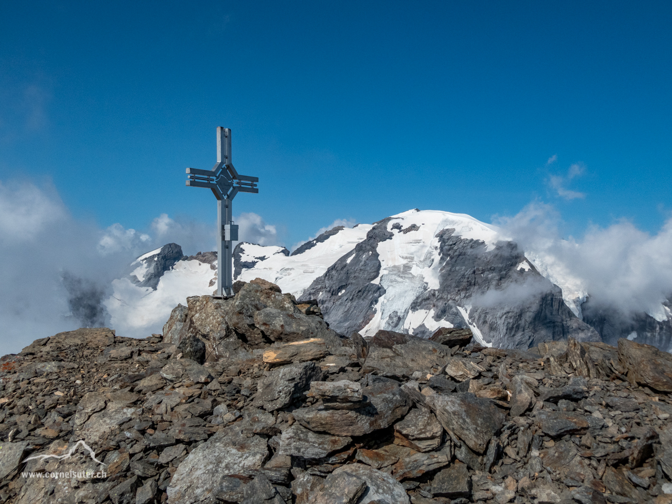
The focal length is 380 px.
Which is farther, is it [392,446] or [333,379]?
[333,379]

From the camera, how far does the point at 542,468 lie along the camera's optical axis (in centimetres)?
669

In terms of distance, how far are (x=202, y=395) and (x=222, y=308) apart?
452cm

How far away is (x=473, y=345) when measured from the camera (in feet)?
41.7

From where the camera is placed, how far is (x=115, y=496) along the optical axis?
6816 mm

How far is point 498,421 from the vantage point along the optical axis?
24.7 ft

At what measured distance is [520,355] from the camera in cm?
1113

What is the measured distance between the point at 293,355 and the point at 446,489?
5.49 meters

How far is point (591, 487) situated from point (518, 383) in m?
2.59

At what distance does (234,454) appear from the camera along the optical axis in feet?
24.1

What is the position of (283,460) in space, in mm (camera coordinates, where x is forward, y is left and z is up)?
(7059, 978, -3882)

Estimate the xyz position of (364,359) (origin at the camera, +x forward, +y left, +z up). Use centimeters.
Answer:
(1088, -82, -309)

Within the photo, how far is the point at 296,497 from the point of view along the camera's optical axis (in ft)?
21.0

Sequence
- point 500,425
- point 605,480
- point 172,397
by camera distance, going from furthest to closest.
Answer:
1. point 172,397
2. point 500,425
3. point 605,480

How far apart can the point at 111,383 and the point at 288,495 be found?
22.2ft

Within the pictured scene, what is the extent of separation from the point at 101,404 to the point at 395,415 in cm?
707

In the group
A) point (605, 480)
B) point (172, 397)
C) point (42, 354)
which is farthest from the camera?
point (42, 354)

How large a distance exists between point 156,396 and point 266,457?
3.74 meters

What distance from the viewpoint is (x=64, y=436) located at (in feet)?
28.3

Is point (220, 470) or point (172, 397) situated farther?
point (172, 397)

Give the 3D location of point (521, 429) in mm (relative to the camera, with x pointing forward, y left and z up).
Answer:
(7469, -3664, -3506)

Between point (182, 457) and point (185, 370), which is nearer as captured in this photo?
point (182, 457)

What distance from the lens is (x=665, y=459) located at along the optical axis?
633cm
